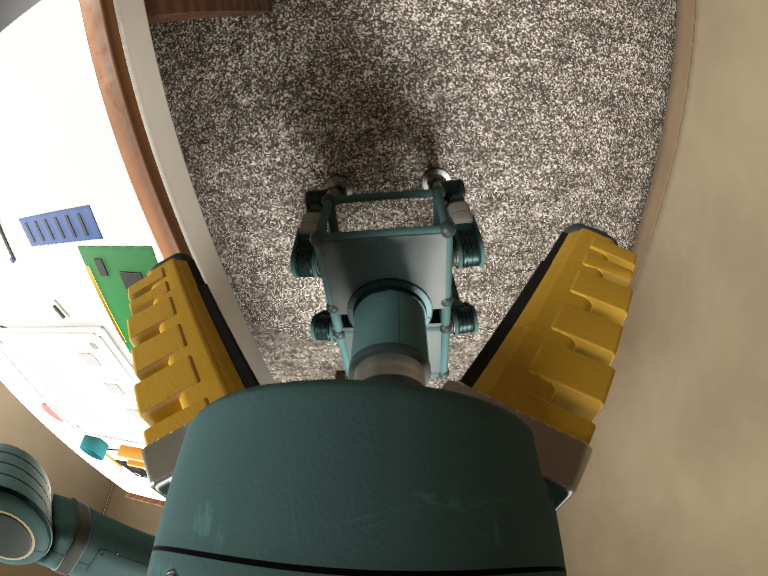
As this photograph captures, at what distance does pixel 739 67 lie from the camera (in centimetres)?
57.7

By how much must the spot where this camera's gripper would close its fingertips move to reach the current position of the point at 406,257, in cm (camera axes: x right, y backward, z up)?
(5.0, -66.7, 5.9)

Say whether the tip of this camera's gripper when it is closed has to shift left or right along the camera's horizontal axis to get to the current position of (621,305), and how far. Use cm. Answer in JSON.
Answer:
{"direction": "right", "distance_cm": 5.6}

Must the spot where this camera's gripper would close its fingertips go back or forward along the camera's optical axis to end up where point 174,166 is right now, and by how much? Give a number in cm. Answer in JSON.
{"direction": "forward", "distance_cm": 31.9}

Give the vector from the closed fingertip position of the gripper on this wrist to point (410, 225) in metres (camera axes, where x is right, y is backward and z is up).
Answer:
(0.095, -1.188, 0.212)

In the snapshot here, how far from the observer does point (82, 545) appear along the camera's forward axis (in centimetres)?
21.7

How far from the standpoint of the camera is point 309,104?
1.033 m

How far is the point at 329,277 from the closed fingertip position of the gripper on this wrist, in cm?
71.3

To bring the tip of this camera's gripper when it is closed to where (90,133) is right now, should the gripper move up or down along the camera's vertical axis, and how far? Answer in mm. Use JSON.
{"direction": "up", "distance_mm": 196}

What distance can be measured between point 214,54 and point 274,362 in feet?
4.557

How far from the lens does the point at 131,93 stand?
330 millimetres

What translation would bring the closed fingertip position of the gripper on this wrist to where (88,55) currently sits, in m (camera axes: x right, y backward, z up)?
(-0.350, -0.178, 0.273)

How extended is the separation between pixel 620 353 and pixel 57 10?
2.016 meters

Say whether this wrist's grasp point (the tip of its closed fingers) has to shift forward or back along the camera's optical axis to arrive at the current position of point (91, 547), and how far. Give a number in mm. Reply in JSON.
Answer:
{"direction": "forward", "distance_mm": 107}

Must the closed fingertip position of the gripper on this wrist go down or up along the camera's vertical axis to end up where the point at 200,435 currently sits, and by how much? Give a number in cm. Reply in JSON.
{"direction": "down", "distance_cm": 2.5}

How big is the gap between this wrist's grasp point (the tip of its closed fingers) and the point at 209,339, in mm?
55

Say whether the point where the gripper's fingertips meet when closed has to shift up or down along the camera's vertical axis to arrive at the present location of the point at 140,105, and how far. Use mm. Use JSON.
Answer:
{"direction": "up", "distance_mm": 213}

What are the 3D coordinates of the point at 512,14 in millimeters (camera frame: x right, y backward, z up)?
(362, -839, 771)

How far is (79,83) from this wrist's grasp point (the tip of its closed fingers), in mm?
492

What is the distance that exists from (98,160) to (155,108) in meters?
0.108
